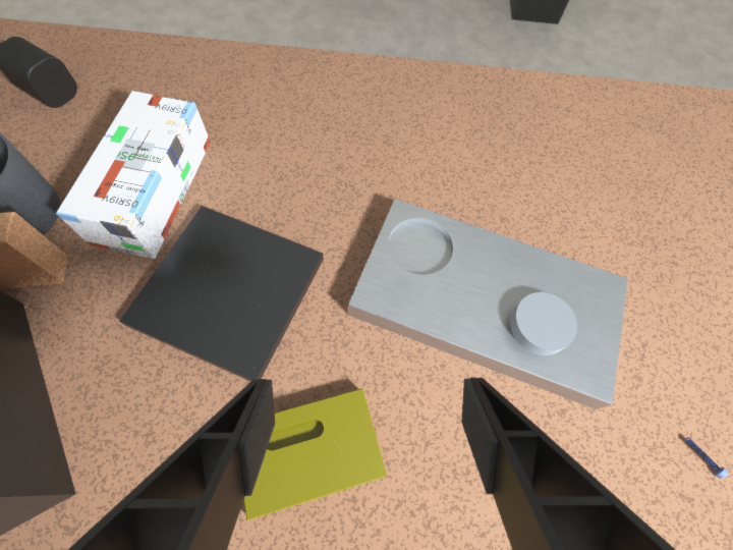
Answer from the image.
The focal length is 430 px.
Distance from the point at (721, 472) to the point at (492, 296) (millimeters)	146 mm
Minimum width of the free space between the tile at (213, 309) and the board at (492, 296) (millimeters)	28 mm
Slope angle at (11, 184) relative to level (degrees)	90°
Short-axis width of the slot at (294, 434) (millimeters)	9 mm
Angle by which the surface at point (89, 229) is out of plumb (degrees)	0°
